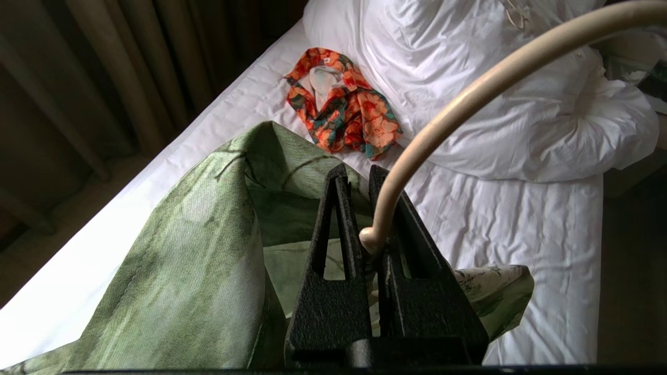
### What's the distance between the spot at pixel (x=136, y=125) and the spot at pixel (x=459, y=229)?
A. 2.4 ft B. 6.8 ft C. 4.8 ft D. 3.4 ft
C

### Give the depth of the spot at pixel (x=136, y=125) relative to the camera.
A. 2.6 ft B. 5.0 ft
B

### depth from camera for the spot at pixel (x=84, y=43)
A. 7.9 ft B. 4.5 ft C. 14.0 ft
B

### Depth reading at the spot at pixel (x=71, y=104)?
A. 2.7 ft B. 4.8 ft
B

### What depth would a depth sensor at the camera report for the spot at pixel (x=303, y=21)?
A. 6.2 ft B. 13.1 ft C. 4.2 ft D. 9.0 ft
C

